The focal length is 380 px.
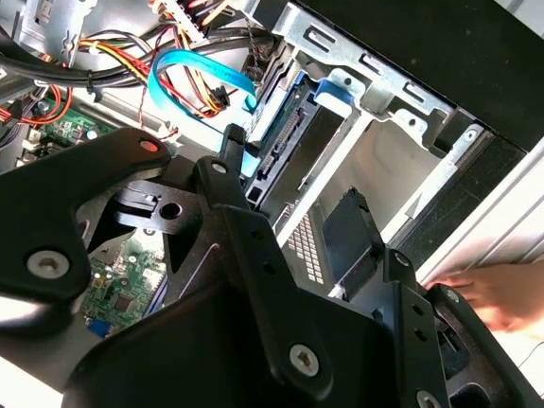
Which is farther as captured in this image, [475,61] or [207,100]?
[207,100]

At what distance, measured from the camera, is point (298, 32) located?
0.459 feet

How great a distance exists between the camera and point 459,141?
165 mm

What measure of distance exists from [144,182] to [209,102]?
166mm

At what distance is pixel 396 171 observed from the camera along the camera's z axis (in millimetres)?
239

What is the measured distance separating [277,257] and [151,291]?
35.0 centimetres

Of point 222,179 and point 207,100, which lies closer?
point 222,179

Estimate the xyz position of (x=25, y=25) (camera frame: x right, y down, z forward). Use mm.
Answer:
(-154, -112, 230)

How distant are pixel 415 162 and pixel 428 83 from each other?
7.5 cm

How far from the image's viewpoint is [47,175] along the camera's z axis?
3.11 inches

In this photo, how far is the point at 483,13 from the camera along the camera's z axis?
0.134 meters

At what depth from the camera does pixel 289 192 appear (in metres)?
0.191

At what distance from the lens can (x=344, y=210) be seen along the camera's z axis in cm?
15.6

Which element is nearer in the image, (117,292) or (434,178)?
(434,178)

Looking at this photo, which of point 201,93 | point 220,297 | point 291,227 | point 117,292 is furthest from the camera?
point 117,292

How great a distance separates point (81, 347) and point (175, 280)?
47mm

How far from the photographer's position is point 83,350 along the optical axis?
0.063 m

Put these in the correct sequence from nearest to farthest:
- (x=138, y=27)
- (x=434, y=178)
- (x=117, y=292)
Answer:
(x=434, y=178) → (x=138, y=27) → (x=117, y=292)

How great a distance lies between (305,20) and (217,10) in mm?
32

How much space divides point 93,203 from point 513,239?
44.4cm

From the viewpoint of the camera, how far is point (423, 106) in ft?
0.511

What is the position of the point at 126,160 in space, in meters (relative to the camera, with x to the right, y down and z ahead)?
(-0.037, -0.011, 0.095)

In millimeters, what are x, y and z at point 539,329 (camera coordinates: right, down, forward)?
(287, 135, 398)
